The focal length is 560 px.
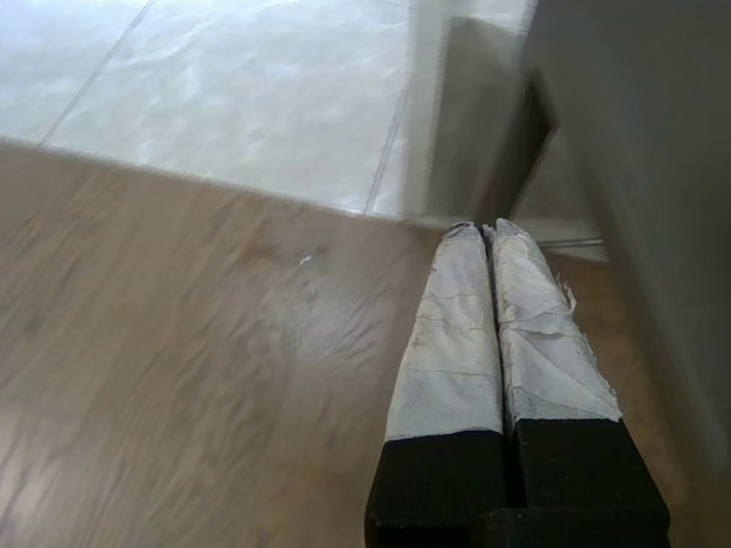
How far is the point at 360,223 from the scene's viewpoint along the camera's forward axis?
101.8 cm

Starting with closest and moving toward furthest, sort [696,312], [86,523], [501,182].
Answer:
[696,312] < [501,182] < [86,523]

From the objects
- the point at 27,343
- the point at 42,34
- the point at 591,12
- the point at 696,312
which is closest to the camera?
the point at 696,312

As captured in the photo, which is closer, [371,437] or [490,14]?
[371,437]

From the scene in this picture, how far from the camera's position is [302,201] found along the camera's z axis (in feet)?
3.417

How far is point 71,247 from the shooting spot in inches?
39.21

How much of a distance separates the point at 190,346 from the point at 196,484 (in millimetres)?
209

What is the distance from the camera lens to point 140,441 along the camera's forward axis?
0.832 m

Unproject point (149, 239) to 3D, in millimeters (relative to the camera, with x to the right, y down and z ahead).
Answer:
(-365, -60, 1002)

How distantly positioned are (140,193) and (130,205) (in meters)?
0.028

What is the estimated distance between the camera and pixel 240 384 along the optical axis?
871 millimetres

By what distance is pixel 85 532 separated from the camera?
0.775 metres

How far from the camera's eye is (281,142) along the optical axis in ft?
3.650

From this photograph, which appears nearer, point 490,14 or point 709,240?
point 709,240

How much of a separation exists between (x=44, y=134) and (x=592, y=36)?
3.501 feet

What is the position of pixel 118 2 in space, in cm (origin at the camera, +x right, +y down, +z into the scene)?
(-55.0, -61.2, 131.9)

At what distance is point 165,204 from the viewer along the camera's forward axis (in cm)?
103.7

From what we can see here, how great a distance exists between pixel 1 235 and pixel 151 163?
266 mm

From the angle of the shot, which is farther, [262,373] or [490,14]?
[490,14]

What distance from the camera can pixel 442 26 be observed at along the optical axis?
26.67 inches

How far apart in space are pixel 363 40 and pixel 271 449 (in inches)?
35.99

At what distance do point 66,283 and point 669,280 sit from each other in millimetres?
935

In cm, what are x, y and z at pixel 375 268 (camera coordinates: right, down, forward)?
(2.1, -1.0, 97.1)
